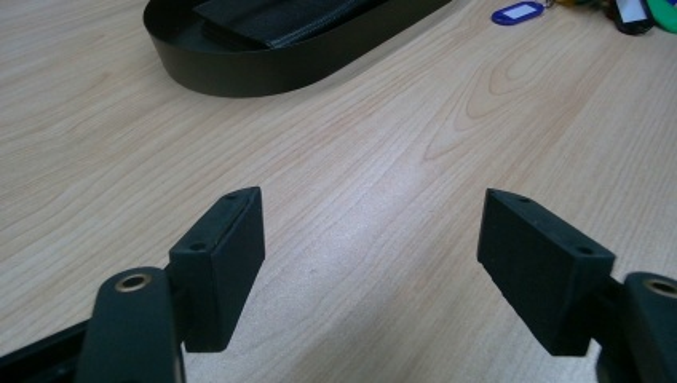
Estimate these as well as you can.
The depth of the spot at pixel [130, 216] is 0.17 metres.
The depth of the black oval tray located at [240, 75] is 0.21 metres.
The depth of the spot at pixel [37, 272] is 0.15 metres.
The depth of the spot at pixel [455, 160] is 0.18 metres.
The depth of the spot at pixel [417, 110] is 0.21 metres.
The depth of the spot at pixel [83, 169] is 0.19 metres.
